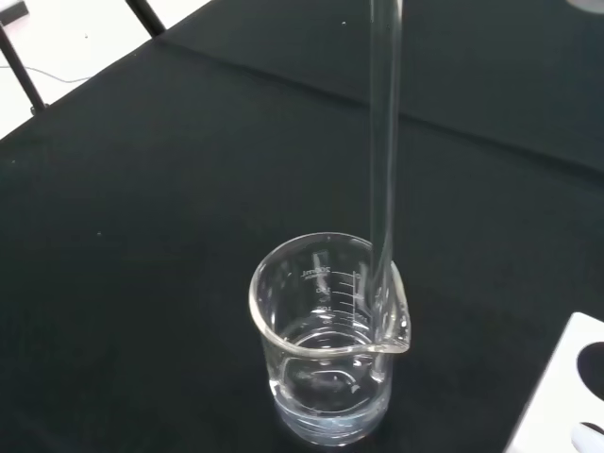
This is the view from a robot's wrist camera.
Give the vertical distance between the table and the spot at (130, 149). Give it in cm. 0.0
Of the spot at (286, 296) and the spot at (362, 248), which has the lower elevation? spot at (286, 296)
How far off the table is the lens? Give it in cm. 29.7
